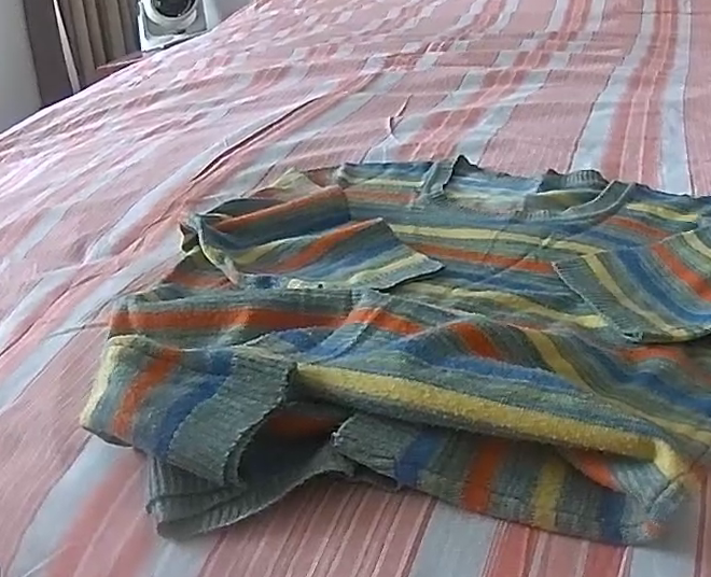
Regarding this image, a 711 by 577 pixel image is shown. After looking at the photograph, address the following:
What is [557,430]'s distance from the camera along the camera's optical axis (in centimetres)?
23.6

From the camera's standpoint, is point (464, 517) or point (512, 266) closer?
point (464, 517)

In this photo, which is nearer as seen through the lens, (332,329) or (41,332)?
(332,329)

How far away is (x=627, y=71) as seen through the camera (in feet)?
2.945

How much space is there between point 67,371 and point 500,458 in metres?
0.268

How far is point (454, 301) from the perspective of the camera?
374mm

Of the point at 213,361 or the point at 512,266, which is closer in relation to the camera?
the point at 213,361

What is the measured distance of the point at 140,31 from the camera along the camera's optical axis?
2.137 meters

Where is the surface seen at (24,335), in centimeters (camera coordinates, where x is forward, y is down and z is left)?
(43.1, 1.8, 23.6)

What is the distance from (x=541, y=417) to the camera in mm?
241

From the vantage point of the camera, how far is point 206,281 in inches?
17.16

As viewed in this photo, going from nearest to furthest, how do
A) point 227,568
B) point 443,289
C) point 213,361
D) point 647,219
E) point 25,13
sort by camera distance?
point 227,568, point 213,361, point 443,289, point 647,219, point 25,13

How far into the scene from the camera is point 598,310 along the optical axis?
0.356m

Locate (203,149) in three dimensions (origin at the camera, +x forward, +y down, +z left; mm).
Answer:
(699, -156, 167)

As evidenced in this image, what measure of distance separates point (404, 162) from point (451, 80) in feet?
1.079

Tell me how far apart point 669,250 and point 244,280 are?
0.900 feet

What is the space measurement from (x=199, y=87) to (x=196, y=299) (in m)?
0.742

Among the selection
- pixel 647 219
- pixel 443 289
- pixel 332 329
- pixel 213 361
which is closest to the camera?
pixel 213 361

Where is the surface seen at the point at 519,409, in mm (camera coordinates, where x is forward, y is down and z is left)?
(245, 46, -63)

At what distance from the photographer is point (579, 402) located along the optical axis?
0.242 meters

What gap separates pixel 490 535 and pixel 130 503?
16.2 centimetres

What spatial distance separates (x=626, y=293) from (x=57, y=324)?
37.2 cm

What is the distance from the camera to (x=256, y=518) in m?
0.259
